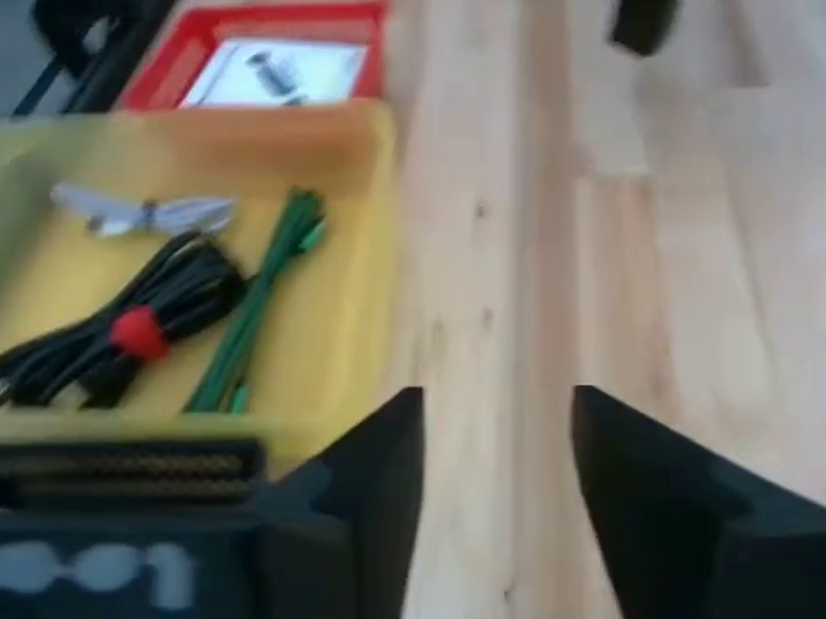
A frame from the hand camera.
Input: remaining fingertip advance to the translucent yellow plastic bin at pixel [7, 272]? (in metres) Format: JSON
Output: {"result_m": 0.226}
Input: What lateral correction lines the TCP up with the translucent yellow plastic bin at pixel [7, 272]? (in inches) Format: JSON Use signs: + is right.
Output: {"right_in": -11.1}
